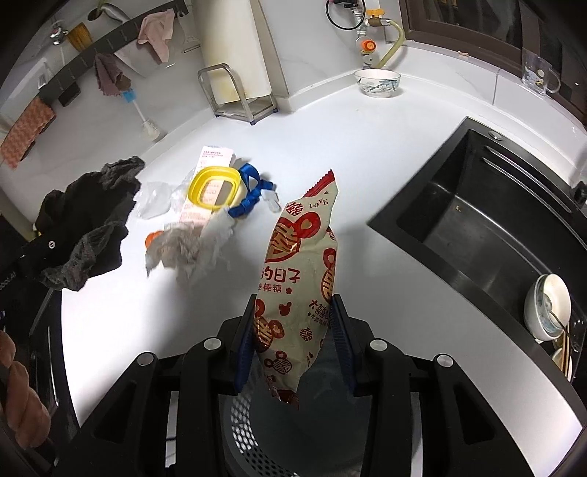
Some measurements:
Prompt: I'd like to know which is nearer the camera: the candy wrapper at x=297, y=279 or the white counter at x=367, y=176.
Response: The candy wrapper

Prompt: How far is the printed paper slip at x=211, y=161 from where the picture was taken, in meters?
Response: 0.320 meters

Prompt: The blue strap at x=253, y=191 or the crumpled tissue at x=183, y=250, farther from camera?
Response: The blue strap

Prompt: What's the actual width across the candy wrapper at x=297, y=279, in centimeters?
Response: 3.6 centimeters

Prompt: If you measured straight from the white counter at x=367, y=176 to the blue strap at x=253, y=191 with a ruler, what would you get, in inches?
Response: 6.3 inches

